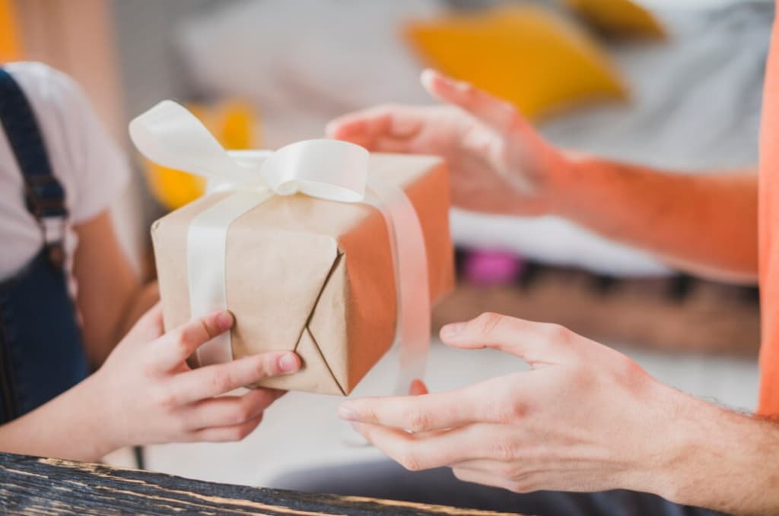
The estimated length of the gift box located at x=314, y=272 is 0.154 metres.
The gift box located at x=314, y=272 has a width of 0.107 metres.
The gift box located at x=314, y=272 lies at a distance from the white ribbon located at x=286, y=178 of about 0.060 metres.
